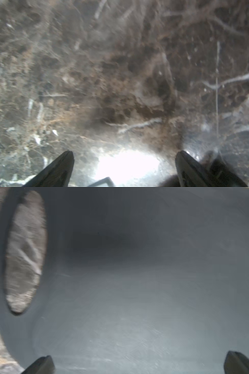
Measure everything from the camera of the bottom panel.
What's the remaining forward stroke to the board seen at (x=158, y=263) in millimeters?

96

Is the board seen at (x=158, y=263) on the gripper's line, within 50 millimeters? Answer yes or no.

Yes

